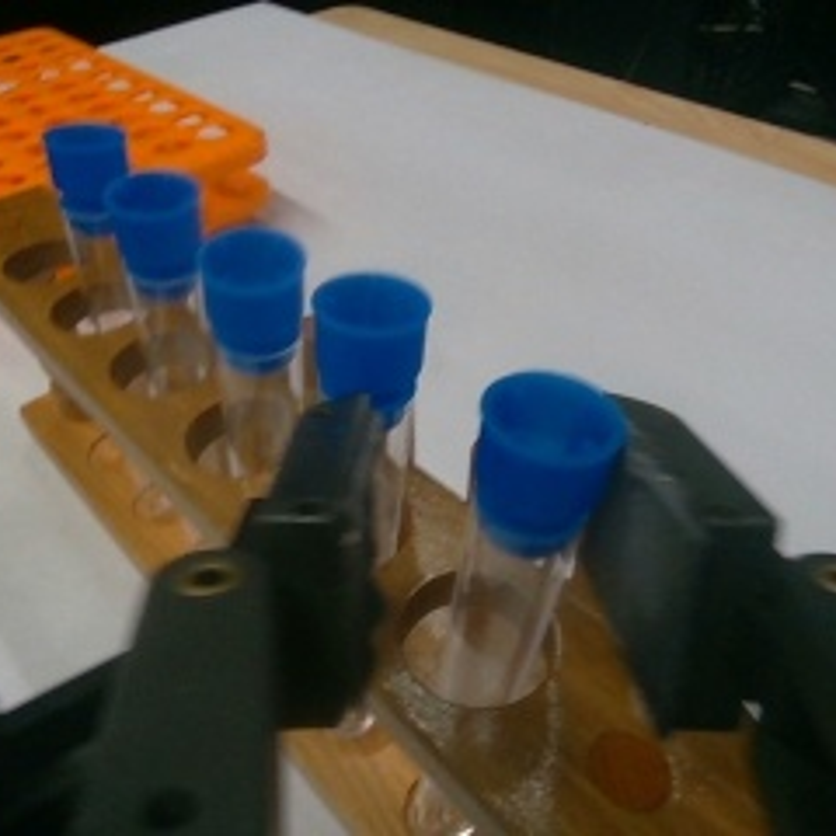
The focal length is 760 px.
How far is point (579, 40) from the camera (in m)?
1.53
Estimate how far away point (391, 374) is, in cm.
9.4
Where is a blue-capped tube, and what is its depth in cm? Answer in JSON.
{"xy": [85, 165], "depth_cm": 14.7}
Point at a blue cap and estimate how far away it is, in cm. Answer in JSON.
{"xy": [552, 426], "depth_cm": 8.0}
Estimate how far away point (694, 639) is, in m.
0.07
